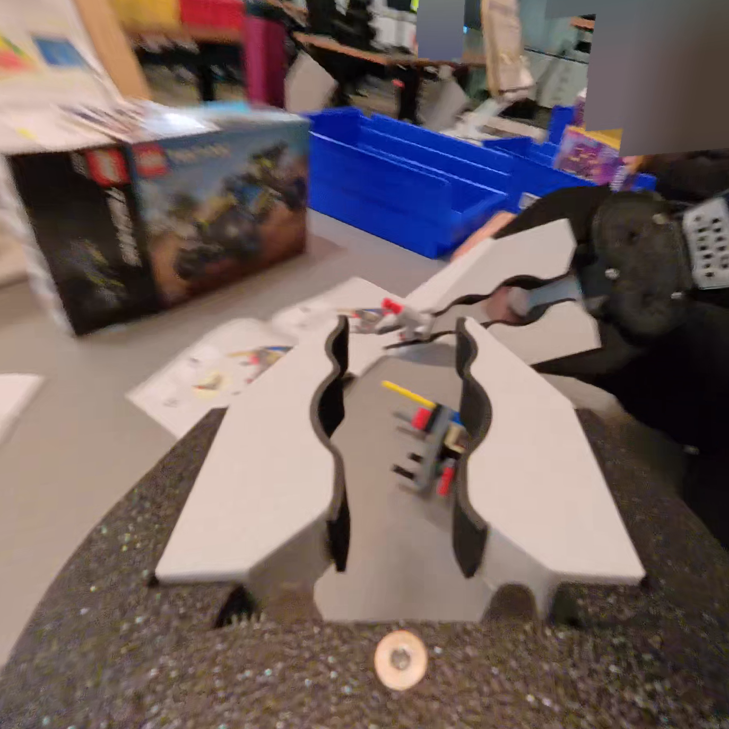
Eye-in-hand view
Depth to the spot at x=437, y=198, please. Depth: 19.5in.
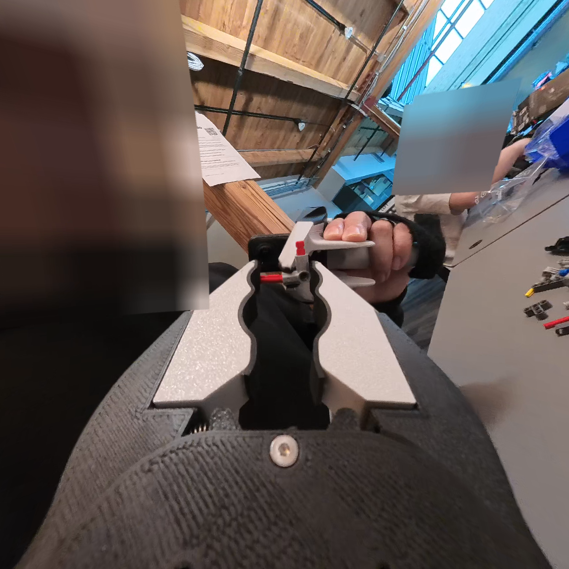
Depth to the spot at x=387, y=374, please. Depth: 2.7in.
